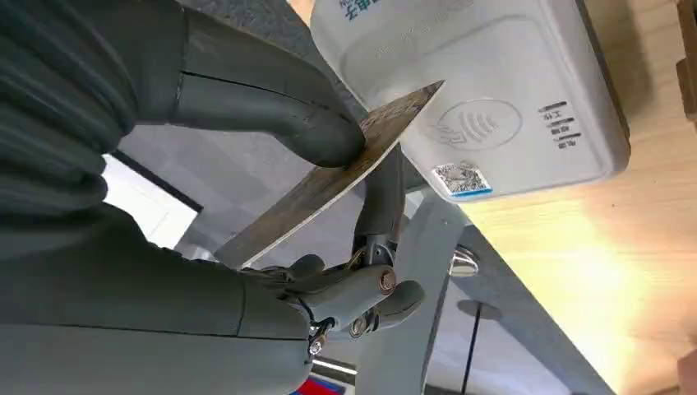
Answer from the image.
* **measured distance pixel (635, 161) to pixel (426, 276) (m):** 1.2
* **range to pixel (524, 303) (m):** 2.0
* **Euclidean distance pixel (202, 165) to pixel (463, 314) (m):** 2.0
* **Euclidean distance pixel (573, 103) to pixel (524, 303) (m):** 2.2
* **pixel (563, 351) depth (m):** 2.4
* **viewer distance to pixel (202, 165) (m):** 2.0
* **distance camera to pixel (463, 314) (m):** 2.5
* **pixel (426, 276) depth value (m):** 1.3
